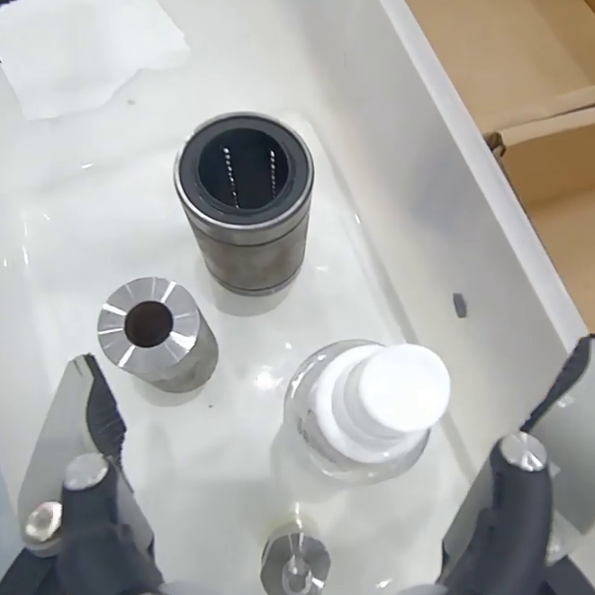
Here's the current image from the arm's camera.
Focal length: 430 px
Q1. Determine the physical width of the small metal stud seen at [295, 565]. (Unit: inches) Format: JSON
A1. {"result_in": 1.0}

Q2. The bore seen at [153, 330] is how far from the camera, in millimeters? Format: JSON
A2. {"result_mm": 171}

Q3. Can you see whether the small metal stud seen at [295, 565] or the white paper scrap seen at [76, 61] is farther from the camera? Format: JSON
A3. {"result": "white paper scrap"}

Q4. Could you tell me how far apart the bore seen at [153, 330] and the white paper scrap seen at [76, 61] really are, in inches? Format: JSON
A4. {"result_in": 4.8}

